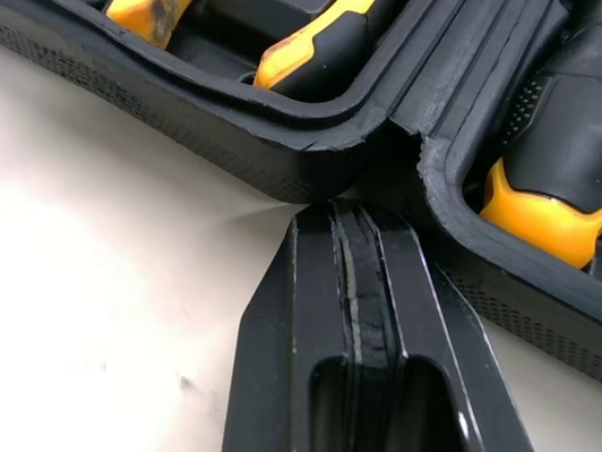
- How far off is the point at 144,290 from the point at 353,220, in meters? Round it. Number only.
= 0.05
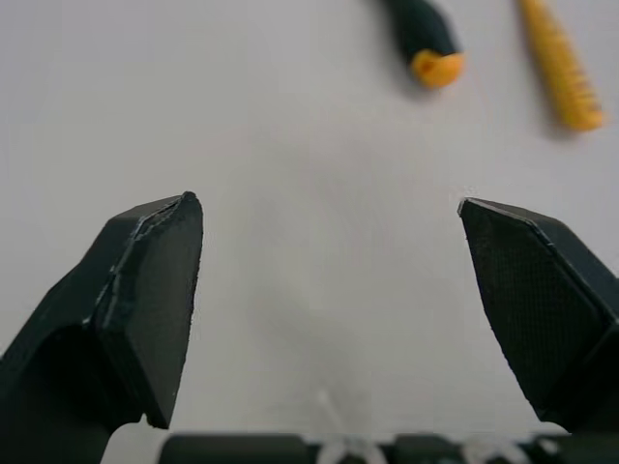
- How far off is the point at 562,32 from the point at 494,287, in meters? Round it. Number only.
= 0.22
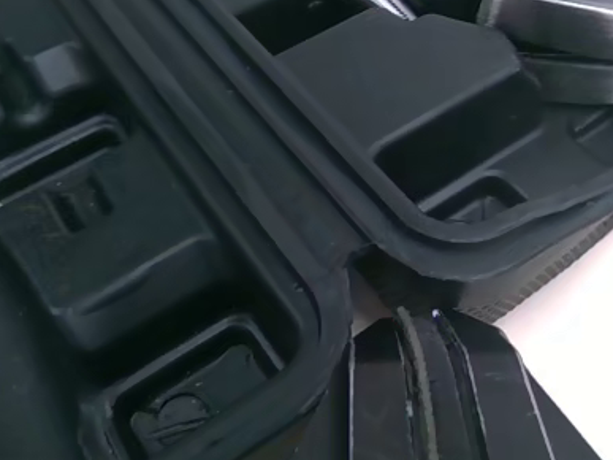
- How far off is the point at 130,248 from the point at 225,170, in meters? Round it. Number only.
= 0.02
